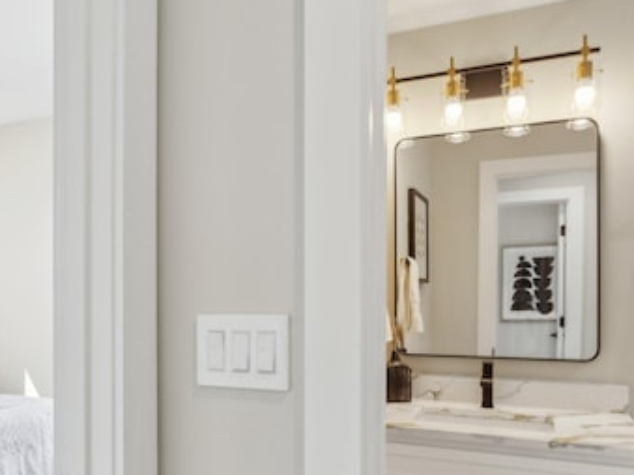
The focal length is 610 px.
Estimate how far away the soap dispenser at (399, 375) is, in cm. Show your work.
Edges: (399, 348), (399, 403)
Actual size ≈ 21.9 cm
Apparent size = 403 - 348 = 55 px
Distance from the camera = focal length * actual size / apparent size = 610 * 21.9 / 55 = 242.9 cm
